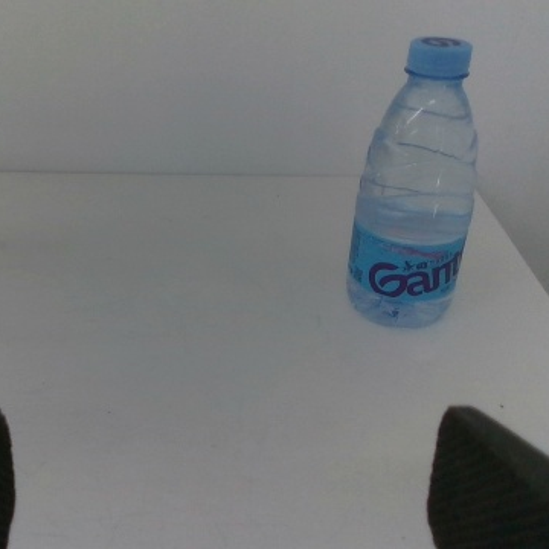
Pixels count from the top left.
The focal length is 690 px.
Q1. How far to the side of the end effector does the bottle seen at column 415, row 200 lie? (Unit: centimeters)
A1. Close to 12.3 cm right.

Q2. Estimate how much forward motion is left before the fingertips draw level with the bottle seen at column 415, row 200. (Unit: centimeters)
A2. Approximately 28.2 cm.

